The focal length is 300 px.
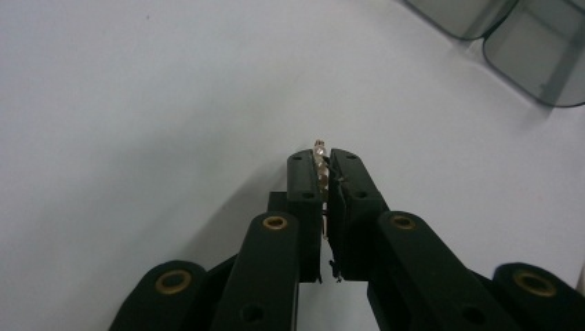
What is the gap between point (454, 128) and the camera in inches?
5.92

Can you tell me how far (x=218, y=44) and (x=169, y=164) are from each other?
6.4cm

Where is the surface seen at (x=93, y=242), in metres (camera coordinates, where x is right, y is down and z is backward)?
(-0.072, 0.028, -0.108)

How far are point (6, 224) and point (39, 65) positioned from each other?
0.220 feet

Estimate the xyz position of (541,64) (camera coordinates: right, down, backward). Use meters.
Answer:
(0.136, -0.056, -0.162)

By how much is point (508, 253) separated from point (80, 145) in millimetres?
188

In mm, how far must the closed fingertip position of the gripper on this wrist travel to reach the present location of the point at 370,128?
47

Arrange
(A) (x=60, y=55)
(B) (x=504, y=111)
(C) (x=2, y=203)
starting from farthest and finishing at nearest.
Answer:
1. (B) (x=504, y=111)
2. (A) (x=60, y=55)
3. (C) (x=2, y=203)

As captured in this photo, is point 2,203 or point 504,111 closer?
point 2,203

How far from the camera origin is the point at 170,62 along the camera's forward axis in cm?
13.7

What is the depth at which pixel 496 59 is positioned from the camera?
16.3cm

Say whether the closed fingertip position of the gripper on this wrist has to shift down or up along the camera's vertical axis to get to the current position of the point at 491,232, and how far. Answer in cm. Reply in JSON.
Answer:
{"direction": "down", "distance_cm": 2.3}

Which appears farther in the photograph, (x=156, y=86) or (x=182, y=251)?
(x=156, y=86)

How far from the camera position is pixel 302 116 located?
139 millimetres

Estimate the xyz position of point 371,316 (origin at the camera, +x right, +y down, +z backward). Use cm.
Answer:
(3.1, 5.8, -11.5)

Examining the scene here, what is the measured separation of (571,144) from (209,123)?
18.9cm

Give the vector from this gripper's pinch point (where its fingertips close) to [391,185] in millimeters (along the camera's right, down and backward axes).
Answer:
(35, 1, -21)

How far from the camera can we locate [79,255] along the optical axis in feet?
0.347

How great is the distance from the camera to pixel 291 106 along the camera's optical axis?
0.457 feet

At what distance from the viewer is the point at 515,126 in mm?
157

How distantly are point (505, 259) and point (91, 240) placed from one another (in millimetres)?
170

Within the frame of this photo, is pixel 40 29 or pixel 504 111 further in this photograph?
pixel 504 111

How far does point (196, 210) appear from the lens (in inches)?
4.62

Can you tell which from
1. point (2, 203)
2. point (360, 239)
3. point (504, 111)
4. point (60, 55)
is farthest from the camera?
point (504, 111)

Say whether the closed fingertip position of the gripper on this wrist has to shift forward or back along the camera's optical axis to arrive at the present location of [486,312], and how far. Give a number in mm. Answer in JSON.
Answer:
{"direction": "back", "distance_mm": 69}

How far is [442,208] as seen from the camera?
0.135 meters

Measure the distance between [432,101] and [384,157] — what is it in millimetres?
45
